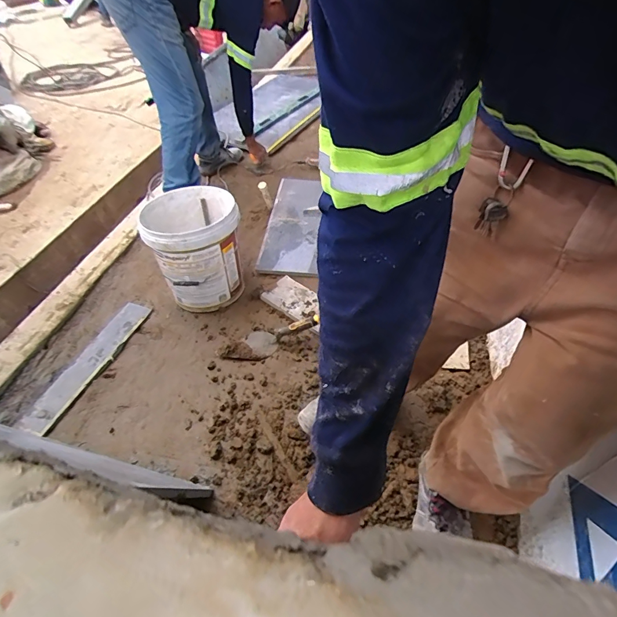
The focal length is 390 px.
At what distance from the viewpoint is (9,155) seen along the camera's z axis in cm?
194.2

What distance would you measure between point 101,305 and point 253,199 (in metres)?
0.75

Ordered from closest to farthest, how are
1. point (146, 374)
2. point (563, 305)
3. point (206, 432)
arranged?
point (563, 305) < point (206, 432) < point (146, 374)

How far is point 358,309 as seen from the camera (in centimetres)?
30.3

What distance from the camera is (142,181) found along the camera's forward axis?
2.24 metres

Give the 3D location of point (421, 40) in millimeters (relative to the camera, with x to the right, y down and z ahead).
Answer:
(60, -143, 210)

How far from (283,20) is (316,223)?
31.71 inches

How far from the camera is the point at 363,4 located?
207 mm

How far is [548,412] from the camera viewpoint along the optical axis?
485 mm

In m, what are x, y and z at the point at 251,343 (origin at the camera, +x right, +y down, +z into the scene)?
(-0.176, 0.108, 1.213)

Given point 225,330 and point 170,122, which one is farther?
point 170,122

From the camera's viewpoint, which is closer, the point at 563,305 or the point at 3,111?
the point at 563,305

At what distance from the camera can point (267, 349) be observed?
119.9cm

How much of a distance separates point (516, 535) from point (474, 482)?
7.39 inches

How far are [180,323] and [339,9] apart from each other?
3.907ft

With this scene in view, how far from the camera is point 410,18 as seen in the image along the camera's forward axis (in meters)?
0.20

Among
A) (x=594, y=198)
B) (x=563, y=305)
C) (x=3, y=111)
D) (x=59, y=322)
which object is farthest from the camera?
(x=3, y=111)

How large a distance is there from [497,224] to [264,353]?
83.0 cm

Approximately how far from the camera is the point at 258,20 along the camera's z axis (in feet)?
4.94

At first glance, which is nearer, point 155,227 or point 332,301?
point 332,301

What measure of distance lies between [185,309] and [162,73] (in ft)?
2.69

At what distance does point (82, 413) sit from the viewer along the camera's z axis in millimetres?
1097

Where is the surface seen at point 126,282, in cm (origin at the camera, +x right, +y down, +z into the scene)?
(-67.5, -9.8, 146.2)
